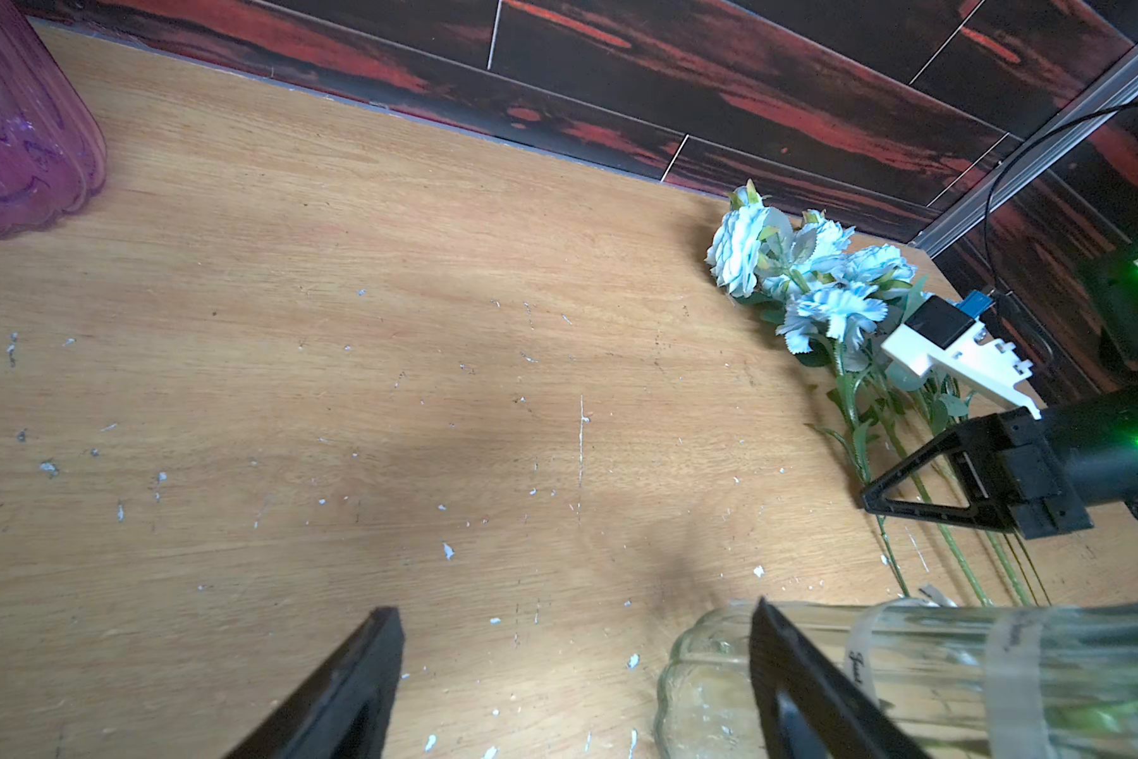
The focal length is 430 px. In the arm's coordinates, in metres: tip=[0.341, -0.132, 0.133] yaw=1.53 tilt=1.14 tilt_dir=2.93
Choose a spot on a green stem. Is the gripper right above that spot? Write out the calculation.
Green stem: at (1008, 578)
Going straight down, the gripper lands at: (468, 674)
Error right in the picture ≈ 0.427 m
Error up in the picture ≈ 0.070 m
Picture right, in the arm's axes = (cos(yaw), sin(yaw)) = (cos(1.53), sin(1.53)) = (0.041, 0.999)
Picture up, in the arm's axes = (-sin(yaw), cos(yaw)) = (-0.999, 0.041)
Move = error right × picture right + error up × picture up = 0.427 × (0.041, 0.999) + 0.070 × (-0.999, 0.041) = (-0.052, 0.429) m
New position = tip + move = (0.341, -0.132) + (-0.052, 0.429) = (0.289, 0.297) m
Length of the move = √((-0.052)² + 0.429²) = 0.432 m
Lined up (within 0.02 m)? 0.432 ≥ 0.02, so no
